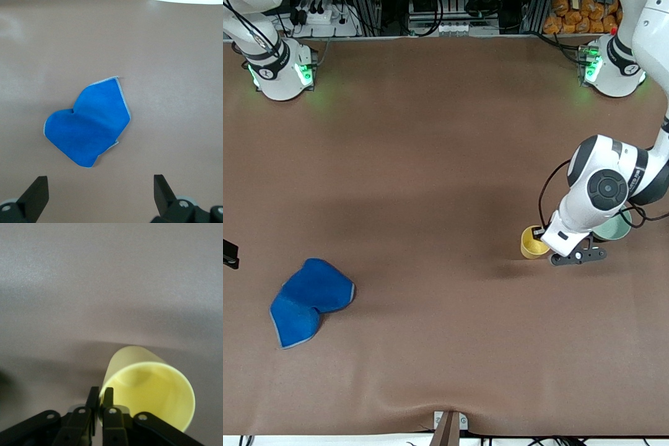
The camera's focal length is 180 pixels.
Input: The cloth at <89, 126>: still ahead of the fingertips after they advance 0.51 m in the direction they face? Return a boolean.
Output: False
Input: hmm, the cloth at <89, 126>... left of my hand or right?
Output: Left
